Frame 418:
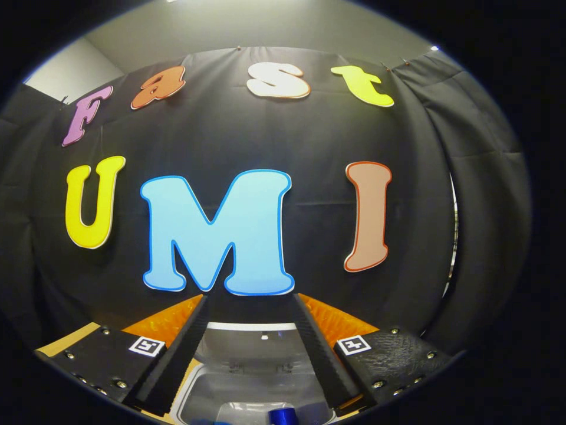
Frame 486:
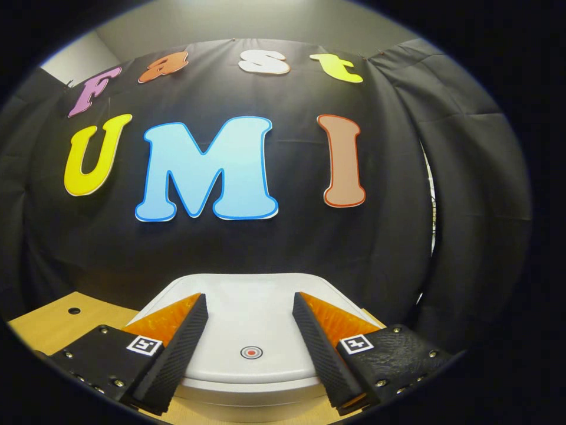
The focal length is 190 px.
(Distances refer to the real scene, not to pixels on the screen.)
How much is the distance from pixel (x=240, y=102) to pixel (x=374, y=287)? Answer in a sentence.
My estimate is 77.6 cm.
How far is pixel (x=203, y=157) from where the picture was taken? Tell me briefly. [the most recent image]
Looks like 38.4 cm.
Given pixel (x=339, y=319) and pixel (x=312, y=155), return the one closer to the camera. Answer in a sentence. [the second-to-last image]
Pretty sure it's pixel (x=339, y=319).
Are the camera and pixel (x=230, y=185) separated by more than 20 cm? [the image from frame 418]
Yes
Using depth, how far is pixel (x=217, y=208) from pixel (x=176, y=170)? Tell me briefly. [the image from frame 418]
Close to 14.2 cm.
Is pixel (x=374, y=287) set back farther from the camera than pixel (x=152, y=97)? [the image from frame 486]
Yes
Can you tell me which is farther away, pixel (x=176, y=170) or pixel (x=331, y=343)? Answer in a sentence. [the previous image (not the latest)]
Pixel (x=176, y=170) is further away.
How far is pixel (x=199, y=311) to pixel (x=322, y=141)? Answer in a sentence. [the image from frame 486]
It's about 49.2 cm.
